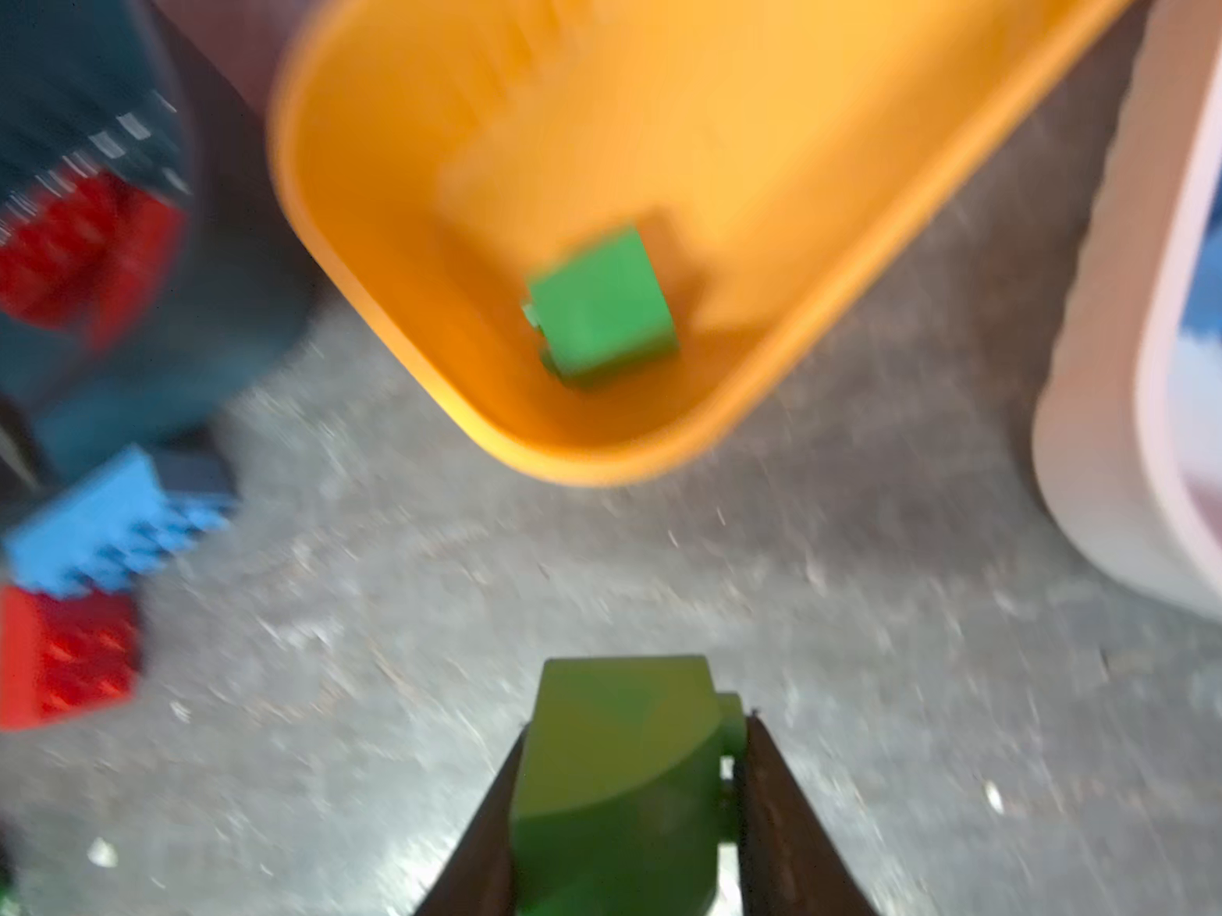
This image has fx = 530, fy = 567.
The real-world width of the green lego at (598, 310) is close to 3.9 cm.
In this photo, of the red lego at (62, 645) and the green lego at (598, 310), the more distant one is the red lego.
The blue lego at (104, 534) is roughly 4.3 cm across.
